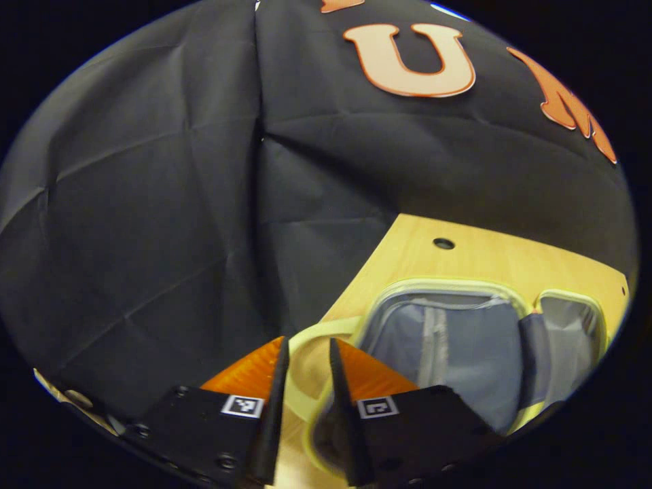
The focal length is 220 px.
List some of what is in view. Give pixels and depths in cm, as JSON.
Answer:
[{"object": "suitcase", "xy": [454, 339], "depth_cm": 21.9}]

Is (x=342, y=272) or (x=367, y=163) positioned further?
(x=342, y=272)

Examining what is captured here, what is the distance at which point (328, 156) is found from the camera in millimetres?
612

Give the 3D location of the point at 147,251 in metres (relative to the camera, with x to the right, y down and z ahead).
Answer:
(-0.506, 0.020, 0.468)

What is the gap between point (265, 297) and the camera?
93.3 cm

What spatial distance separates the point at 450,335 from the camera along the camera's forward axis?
0.742 feet

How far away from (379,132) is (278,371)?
59.9cm

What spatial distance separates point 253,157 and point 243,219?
25.8 cm

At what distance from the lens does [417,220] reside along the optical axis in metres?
0.62

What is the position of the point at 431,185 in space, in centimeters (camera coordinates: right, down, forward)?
(28.9, -18.1, 52.4)

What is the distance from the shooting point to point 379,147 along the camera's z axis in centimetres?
52.3

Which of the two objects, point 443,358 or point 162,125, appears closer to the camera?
point 443,358

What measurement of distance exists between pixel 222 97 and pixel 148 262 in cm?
63.4

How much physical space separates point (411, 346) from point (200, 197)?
0.68 metres

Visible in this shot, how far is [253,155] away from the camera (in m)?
0.67

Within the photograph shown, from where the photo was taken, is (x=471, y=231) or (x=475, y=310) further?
(x=471, y=231)

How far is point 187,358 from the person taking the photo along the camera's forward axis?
612 mm

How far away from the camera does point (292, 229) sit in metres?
0.77
